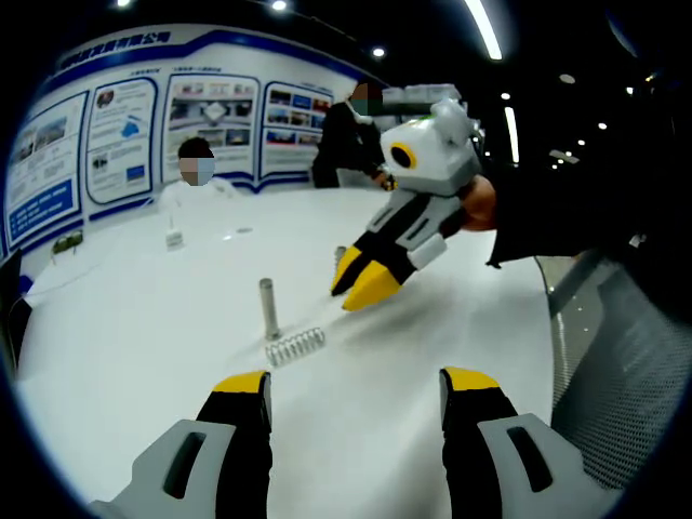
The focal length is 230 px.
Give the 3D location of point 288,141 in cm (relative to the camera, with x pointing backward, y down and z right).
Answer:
(-216.3, -135.4, -68.2)

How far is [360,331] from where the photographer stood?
218 mm

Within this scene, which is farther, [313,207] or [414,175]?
[313,207]

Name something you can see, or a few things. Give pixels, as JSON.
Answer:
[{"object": "grey mesh chair", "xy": [622, 358]}]

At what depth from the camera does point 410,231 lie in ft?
0.603

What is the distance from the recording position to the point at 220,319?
209 millimetres

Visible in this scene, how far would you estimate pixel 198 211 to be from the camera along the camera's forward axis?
0.681 meters

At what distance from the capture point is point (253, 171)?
2.040m

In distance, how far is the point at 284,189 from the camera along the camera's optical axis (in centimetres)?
240.1

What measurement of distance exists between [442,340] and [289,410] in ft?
0.519

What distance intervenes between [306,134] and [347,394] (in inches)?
106.96

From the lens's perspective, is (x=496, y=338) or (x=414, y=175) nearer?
(x=414, y=175)

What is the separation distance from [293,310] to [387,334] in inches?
4.03

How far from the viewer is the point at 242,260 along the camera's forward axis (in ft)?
1.132

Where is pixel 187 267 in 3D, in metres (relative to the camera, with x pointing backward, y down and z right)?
(-0.302, 0.003, -0.264)

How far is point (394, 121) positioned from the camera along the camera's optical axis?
2.853 metres

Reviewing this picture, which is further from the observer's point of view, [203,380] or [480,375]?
[203,380]

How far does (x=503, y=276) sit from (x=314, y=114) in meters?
2.683
